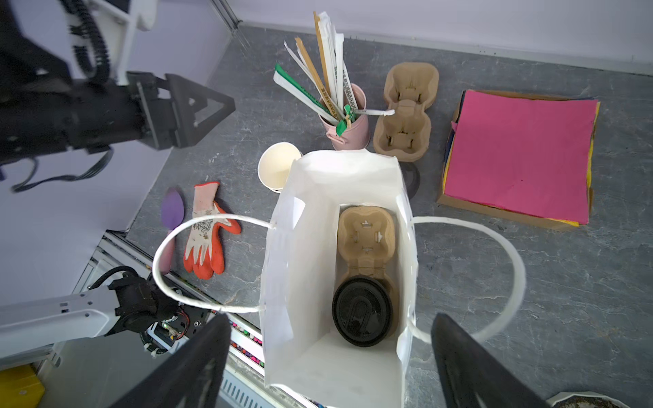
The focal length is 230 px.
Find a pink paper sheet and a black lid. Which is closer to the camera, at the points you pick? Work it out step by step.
Pink paper sheet: pixel (520, 149), depth ≈ 40.1 cm
Black lid: pixel (361, 308), depth ≈ 33.0 cm
Comparison: 33.0 < 40.1
Closer: black lid
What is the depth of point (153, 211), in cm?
62.9
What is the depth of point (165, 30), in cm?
61.6
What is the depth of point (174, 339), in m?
0.506
